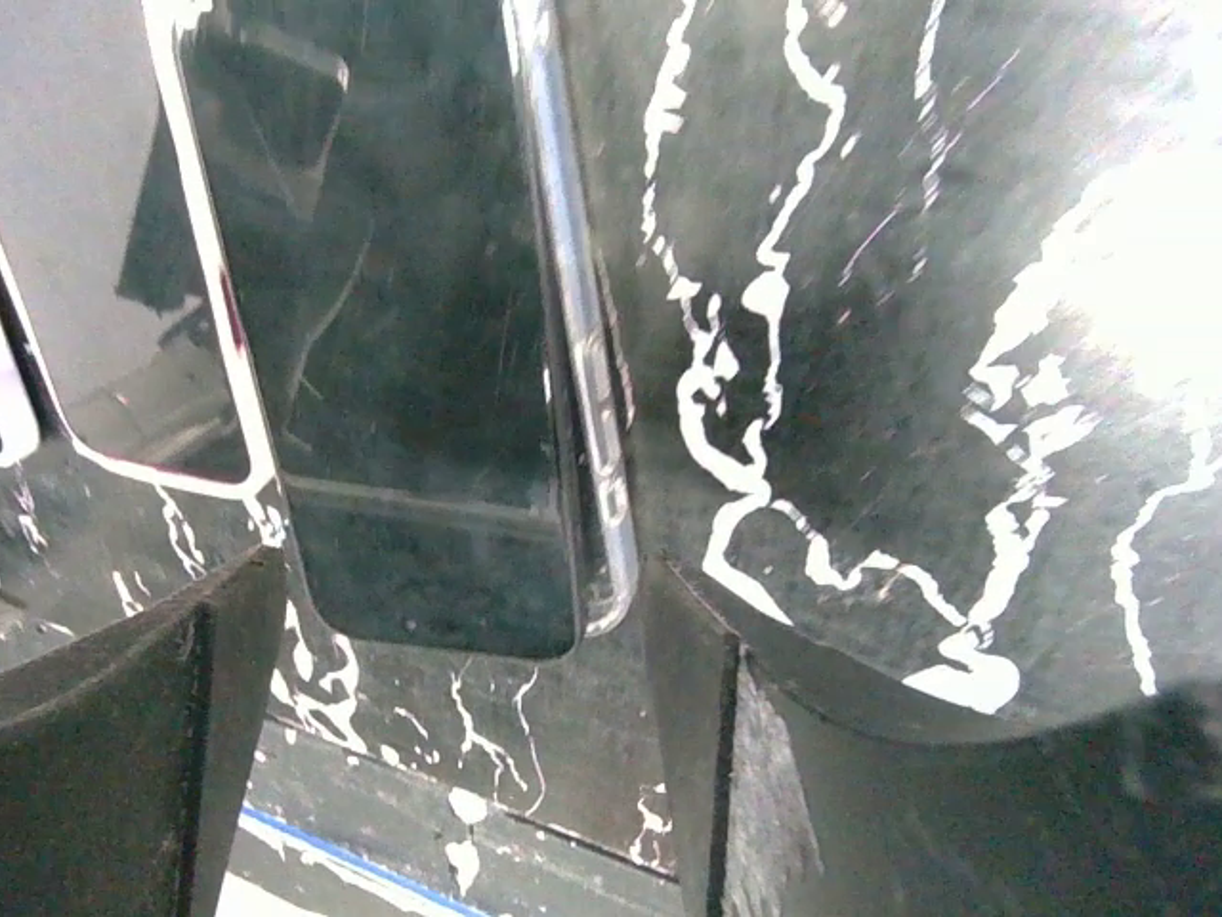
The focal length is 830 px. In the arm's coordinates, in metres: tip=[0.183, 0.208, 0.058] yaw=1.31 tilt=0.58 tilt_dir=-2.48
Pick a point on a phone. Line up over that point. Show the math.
Phone: pixel (373, 128)
Spot straight below the gripper: (533, 480)
Gap right in the picture ≈ -0.034 m
Gap up in the picture ≈ 0.068 m
Picture right, in the arm's axes = (cos(yaw), sin(yaw)) = (cos(1.31), sin(1.31)) = (0.258, 0.966)
Picture up, in the arm's axes = (-sin(yaw), cos(yaw)) = (-0.966, 0.258)
Move = gap right × picture right + gap up × picture up = -0.034 × (0.258, 0.966) + 0.068 × (-0.966, 0.258) = (-0.074, -0.015) m
Target = tip + move = (0.183, 0.208) + (-0.074, -0.015) = (0.109, 0.193) m
Length of the move = √((-0.074)² + (-0.015)²) = 0.076 m
Lined up before the move (within 0.02 m)? 0.076 ≥ 0.02, so no
